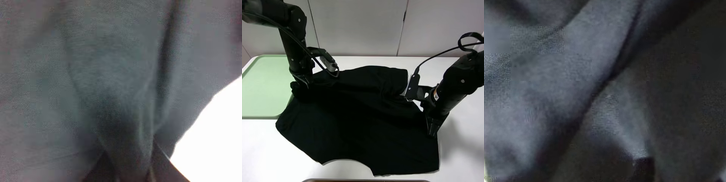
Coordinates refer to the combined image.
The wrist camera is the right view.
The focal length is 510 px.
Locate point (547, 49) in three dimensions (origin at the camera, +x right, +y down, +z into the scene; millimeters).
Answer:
(-19, -14, 173)

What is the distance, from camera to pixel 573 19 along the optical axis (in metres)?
0.161

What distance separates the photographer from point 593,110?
0.179 m

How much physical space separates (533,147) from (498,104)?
21 mm

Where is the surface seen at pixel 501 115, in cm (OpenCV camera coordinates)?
(-3.6, 0.9, 18.7)

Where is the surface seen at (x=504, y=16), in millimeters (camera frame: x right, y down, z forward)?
(-29, -22, 151)

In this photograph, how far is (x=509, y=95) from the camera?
0.182 metres

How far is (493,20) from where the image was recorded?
0.152 metres

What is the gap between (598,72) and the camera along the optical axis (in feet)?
0.571

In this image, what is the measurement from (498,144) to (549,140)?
19 millimetres

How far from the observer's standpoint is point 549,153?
0.193 metres

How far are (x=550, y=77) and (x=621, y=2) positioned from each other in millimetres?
38

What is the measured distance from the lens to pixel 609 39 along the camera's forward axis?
0.166 meters

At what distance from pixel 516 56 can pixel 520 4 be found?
0.084ft

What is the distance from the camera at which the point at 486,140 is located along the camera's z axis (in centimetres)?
19.4

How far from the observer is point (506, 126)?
189 mm

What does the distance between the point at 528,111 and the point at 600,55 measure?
3.4 centimetres
